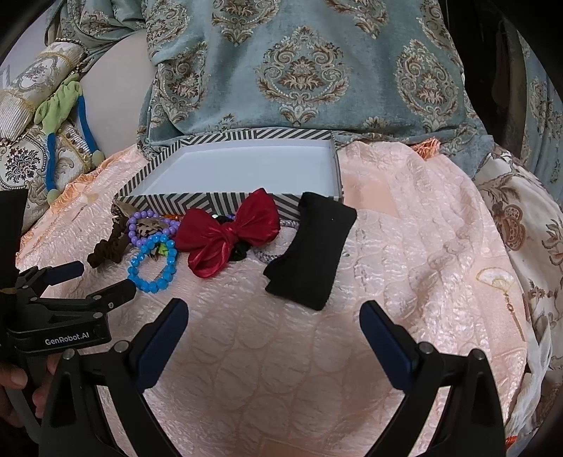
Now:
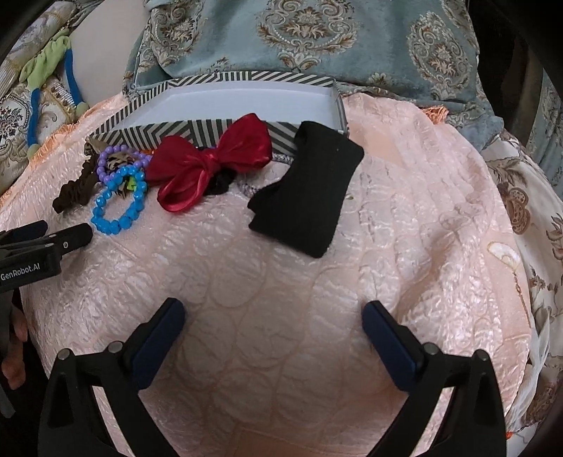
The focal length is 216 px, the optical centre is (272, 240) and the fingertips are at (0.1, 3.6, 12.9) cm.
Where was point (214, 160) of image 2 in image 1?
[233, 233]
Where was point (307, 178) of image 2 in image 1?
[309, 247]
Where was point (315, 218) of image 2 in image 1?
[315, 281]
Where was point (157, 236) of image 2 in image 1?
[192, 296]
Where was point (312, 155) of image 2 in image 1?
[312, 228]
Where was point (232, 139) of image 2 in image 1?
[246, 213]
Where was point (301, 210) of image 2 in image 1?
[304, 275]
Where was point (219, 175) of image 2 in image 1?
[238, 245]
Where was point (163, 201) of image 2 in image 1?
[194, 268]
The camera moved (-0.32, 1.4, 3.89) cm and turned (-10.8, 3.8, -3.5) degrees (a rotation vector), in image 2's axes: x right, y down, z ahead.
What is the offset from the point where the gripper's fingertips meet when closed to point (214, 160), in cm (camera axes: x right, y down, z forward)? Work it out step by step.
In image 1: (233, 233)
Lens distortion: too large to triangulate
Estimated depth: about 14.4 cm
Right of the camera: about -4.1 cm
Down from the camera: about -5.7 cm
Offset = (right, down, depth) - fingertips = (-4.1, -5.7, 14.4) - (0.1, 3.6, 12.9) = (-4.2, -9.3, 1.5) cm
Would closing now pinch that exact spot? no
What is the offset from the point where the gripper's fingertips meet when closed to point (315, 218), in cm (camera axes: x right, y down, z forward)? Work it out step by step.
In image 1: (315, 281)
Lens distortion: small
With the camera's turn undone = (315, 281) rotated by (10.8, -3.8, 3.5) degrees = (298, 242)
Parallax in y = 242 - 218 = 24 px
Pixels from centre = 242 - 240 = 2 px
Depth = (focal length * move down - pixels from centre * move ahead) / parallax = (216 * 1.4 - 2 * 3.89) / 24 = (302.4 - 7.78) / 24 = 294.62 / 24 = 12.3 cm
Right of the camera = (x - centre x) * depth / focal length = (315 - 272) * 12.3 / 216 = 2.4 cm
Down from the camera = (y - centre y) * depth / focal length = (218 - 240) * 12.3 / 216 = -1.3 cm
Offset = (right, down, depth) - fingertips = (2.4, -1.3, 12.3) - (0.1, 3.6, 12.9) = (2.3, -4.9, -0.6) cm
Would closing now pinch that exact spot? no
